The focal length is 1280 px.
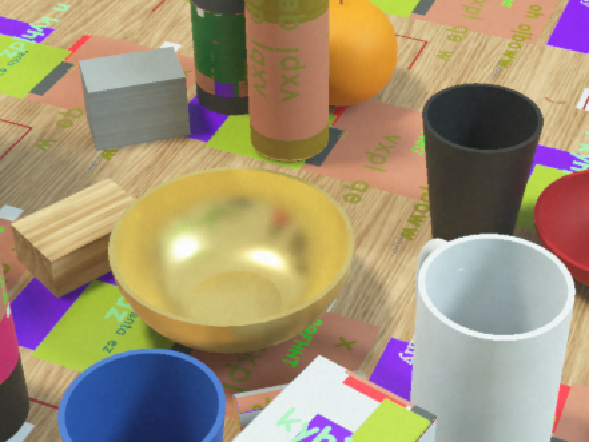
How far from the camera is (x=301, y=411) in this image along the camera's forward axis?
56.0cm

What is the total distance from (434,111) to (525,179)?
0.067m

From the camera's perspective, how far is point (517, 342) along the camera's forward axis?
56.6 cm

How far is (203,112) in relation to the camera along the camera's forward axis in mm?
901

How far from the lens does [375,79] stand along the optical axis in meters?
0.872

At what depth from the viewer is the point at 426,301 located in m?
0.585

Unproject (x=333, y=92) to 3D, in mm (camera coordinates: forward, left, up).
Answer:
(872, -27, 88)

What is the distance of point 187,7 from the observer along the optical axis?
1014mm

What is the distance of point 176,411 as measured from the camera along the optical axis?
59.8 centimetres

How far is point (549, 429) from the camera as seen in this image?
0.630m

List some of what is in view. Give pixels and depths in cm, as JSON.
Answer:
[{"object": "can", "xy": [287, 54], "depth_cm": 79.7}]

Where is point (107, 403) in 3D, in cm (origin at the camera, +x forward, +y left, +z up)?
(58.8, 8.5, -8.3)
